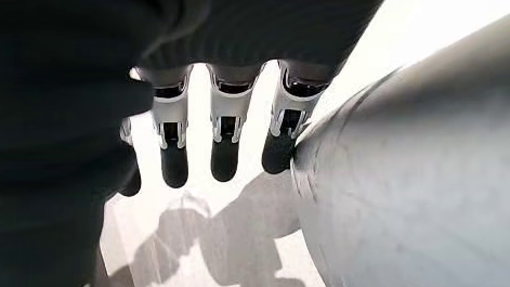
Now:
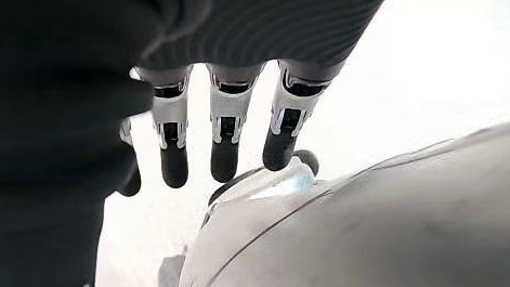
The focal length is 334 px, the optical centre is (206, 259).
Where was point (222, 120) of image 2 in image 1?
on the gripper
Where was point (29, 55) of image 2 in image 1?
on the gripper
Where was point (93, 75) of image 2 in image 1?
on the gripper
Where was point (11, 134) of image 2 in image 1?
on the gripper
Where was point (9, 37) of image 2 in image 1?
on the gripper
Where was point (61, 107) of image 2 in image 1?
on the gripper
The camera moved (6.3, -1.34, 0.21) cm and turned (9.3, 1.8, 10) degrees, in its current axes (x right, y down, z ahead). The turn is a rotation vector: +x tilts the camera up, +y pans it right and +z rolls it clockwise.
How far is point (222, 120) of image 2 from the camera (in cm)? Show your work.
Match in image 1: it moves with the camera, so can't triangulate
Estimated depth: about 13.8 cm
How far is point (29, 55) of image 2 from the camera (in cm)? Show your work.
Match in image 1: it moves with the camera, so can't triangulate
Estimated depth: about 4.0 cm
